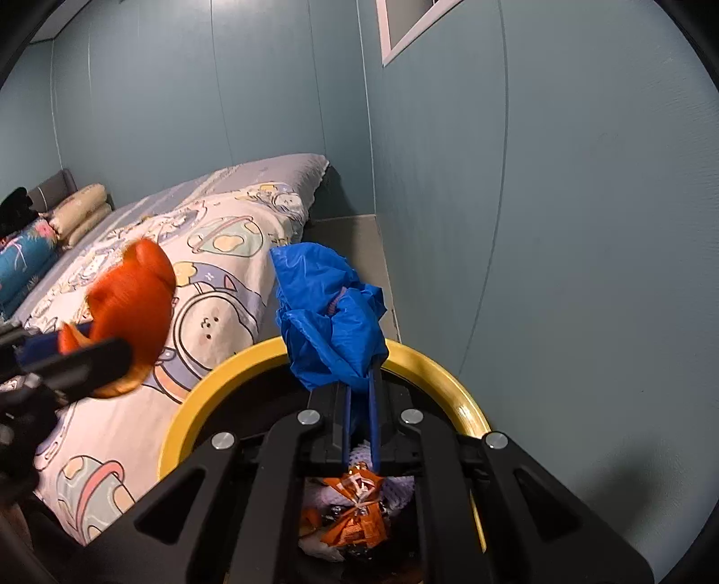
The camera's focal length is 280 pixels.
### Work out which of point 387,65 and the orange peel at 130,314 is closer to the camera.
The orange peel at 130,314.

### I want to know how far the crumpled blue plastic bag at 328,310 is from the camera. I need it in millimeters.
About 120 millimeters.

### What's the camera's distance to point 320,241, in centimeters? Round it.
About 156 centimeters.

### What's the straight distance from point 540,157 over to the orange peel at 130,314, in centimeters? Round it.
About 22 centimeters.

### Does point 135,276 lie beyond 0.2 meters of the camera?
Nope.

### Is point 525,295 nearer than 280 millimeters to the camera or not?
Yep.

